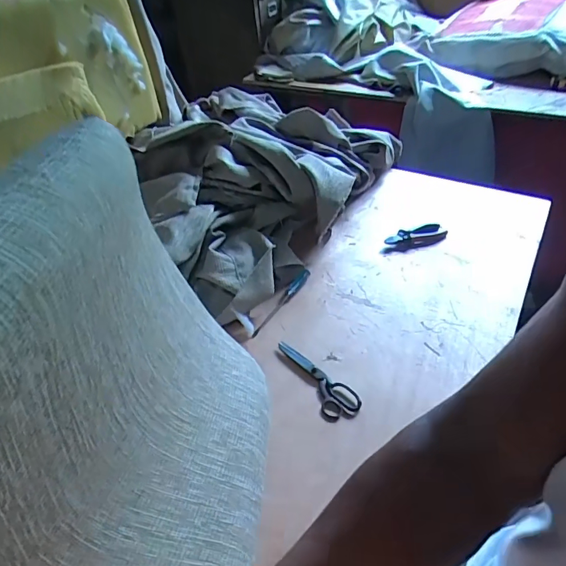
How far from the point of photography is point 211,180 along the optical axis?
3.327 ft

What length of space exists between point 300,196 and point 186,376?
1.905ft

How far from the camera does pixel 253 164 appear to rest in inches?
40.56

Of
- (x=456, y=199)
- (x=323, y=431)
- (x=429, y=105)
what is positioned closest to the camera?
(x=323, y=431)

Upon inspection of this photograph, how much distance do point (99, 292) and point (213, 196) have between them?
64.3 cm

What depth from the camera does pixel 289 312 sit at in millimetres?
898

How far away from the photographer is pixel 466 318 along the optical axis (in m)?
0.88

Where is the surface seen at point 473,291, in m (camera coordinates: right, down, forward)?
(0.403, 0.019, 0.955)

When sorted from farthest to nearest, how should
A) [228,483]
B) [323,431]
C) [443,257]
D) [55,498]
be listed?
[443,257] → [323,431] → [228,483] → [55,498]

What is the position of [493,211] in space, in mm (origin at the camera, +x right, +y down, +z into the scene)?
(528, -180, 1132)

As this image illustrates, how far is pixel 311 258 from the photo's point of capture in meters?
1.01

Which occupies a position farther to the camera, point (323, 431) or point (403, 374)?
point (403, 374)

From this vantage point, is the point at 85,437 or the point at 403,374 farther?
the point at 403,374

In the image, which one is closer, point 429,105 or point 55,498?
point 55,498

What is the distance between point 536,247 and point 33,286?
43.57 inches

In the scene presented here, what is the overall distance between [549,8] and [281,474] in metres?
1.98

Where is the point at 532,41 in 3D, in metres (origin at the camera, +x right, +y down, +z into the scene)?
(0.895, -0.867, 1.616)

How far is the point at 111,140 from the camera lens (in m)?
0.47

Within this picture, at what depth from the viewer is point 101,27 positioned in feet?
3.50

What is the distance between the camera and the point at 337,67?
1776 millimetres

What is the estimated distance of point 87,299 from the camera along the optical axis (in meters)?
0.39

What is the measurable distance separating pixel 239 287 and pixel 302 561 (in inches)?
23.32

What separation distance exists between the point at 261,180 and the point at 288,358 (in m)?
0.42
